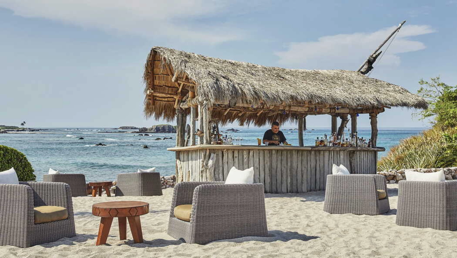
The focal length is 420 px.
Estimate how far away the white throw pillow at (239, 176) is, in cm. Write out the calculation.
Opposite edges: (227, 175), (254, 175)
True span ≈ 31.7 cm
Apparent span = 254 - 227 = 27 px
Depth = focal length * true span / apparent span = 420 * 31.7 / 27 = 493.1 cm
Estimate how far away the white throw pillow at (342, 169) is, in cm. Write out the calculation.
Opposite edges: (331, 173), (350, 173)
True span ≈ 29.3 cm
Apparent span = 350 - 331 = 19 px
Depth = focal length * true span / apparent span = 420 * 29.3 / 19 = 647.7 cm
